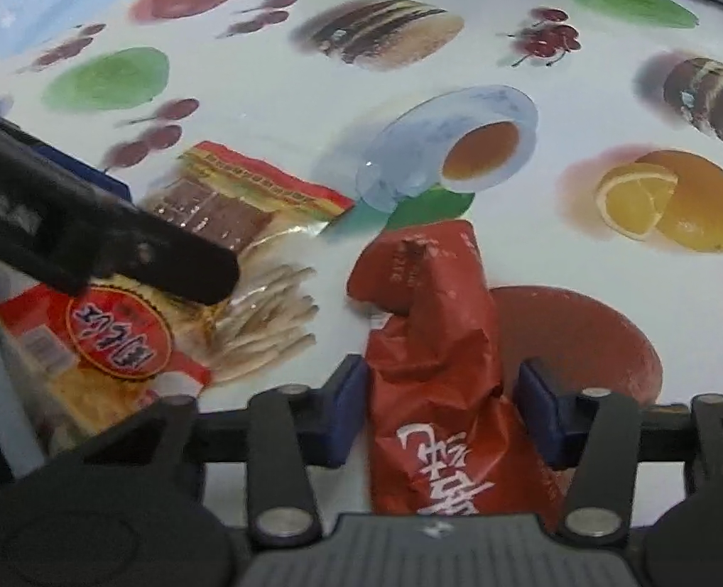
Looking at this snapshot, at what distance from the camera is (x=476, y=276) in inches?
5.53

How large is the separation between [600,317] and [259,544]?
15.6 cm

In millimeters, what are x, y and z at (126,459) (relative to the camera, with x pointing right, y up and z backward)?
(-39, -27, -77)

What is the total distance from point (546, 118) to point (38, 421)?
0.27m

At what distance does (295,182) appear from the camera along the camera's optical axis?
23.2 cm

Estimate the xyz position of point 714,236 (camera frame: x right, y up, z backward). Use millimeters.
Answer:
(153, 23, -192)

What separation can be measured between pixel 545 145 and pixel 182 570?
0.767ft

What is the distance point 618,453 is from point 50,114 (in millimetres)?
355

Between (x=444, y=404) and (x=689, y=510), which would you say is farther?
(x=444, y=404)

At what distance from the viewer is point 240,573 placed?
0.175ft

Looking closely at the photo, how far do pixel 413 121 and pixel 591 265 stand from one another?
0.12 metres

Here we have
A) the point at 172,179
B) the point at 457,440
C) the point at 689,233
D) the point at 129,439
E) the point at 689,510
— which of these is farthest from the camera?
the point at 172,179

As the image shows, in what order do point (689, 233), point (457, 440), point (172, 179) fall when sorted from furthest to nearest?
point (172, 179), point (689, 233), point (457, 440)

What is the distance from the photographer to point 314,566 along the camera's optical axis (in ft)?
0.17

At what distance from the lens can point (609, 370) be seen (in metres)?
0.17

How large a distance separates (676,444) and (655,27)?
332 mm

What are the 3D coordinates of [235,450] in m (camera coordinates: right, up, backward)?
(-0.024, -0.029, -0.094)

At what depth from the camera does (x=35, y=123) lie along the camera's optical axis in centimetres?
28.4

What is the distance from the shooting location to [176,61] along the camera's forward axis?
0.31m

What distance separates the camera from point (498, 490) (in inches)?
4.30

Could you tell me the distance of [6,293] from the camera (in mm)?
201

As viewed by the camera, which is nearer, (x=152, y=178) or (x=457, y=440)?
(x=457, y=440)

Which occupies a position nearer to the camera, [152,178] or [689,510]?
[689,510]
